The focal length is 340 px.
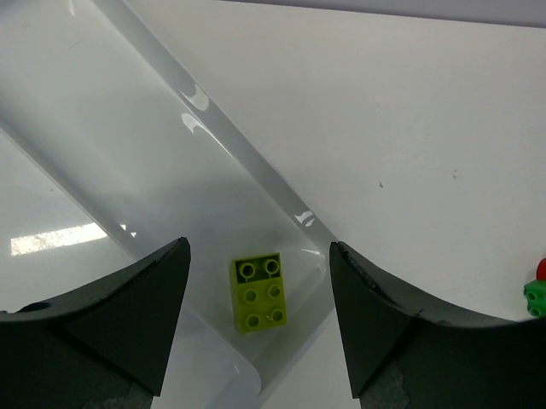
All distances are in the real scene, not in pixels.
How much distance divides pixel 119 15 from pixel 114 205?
11.7cm

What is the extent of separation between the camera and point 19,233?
187 millimetres

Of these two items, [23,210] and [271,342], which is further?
[271,342]

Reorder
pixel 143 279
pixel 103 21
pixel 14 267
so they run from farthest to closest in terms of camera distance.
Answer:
pixel 103 21 > pixel 14 267 > pixel 143 279

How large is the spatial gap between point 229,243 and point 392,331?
0.538ft

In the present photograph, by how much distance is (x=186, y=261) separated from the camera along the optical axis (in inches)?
5.71

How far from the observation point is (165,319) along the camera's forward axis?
0.387ft

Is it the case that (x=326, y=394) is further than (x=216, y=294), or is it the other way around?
(x=326, y=394)

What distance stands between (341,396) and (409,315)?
0.728ft

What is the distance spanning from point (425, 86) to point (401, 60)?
0.032 m

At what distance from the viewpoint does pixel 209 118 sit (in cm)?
22.2

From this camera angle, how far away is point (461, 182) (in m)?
0.301

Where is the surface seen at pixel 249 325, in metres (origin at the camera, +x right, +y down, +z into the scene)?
(-0.014, 0.075, 0.210)

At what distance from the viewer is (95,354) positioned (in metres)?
0.072

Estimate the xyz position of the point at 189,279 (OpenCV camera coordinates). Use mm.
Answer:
(-53, 48, 216)

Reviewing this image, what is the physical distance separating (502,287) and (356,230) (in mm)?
170

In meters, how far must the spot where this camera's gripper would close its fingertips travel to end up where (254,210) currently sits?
0.086

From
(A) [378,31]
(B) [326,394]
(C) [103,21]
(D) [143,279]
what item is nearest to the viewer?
(D) [143,279]

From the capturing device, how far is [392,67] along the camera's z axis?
281mm

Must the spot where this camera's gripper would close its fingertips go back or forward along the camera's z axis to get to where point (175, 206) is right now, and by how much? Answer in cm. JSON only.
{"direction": "forward", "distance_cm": 6.6}

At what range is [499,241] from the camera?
31.4 centimetres

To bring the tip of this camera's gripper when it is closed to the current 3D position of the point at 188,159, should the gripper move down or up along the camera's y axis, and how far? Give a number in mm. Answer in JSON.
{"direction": "up", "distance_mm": 49}

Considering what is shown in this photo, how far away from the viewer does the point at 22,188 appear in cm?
18.8

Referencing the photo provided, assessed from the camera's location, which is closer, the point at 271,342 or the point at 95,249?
the point at 95,249

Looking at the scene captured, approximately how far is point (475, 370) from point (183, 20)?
0.249 meters

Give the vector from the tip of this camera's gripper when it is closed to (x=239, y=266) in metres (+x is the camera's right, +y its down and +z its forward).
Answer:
(-0.015, 0.020, 0.062)

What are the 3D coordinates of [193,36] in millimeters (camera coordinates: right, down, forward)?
(-54, -117, 227)
